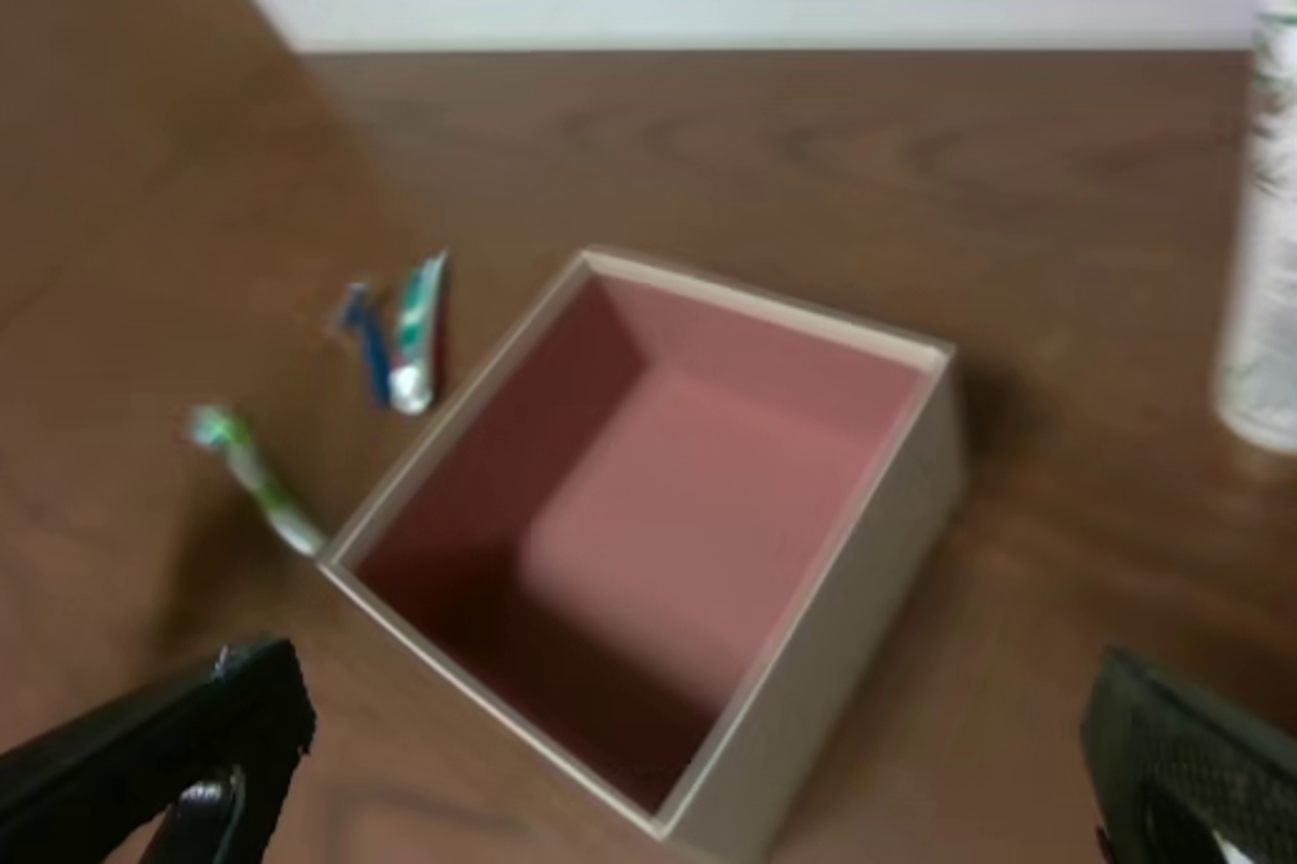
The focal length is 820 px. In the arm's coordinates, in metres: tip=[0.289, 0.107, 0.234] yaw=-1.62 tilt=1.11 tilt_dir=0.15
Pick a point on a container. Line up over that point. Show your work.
Container: at (632, 549)
Where the gripper would land: below the image
Error right in the image ≈ -0.122 m
Error up in the image ≈ 0.156 m
Image right, in the arm's axes = (cos(yaw), sin(yaw)) = (cos(-1.62), sin(-1.62)) = (-0.049, -0.999)
Image up, in the arm's axes = (-sin(yaw), cos(yaw)) = (0.999, -0.049)
Move = error right × image right + error up × image up = -0.122 × (-0.049, -0.999) + 0.156 × (0.999, -0.049) = (0.162, 0.114) m
New position = tip + move = (0.289, 0.107) + (0.162, 0.114) = (0.451, 0.221) m
Distance to move = √(0.162² + 0.114²) = 0.198 m
Lined up to begin with (within 0.02 m)? 0.198 ≥ 0.02, so no
